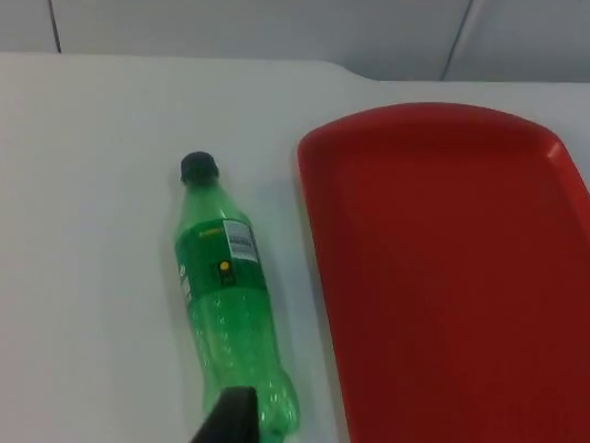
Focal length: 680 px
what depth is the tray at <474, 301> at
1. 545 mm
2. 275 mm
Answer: 1.
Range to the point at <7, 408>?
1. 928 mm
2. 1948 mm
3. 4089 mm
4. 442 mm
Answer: 4.
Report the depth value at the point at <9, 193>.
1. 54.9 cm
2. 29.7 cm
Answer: 1.
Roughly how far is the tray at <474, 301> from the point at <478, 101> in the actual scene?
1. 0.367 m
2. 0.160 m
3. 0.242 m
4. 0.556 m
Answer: 3.
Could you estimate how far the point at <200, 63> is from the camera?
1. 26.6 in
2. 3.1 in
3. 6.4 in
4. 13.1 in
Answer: 1.
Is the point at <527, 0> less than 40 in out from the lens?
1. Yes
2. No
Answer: 1.
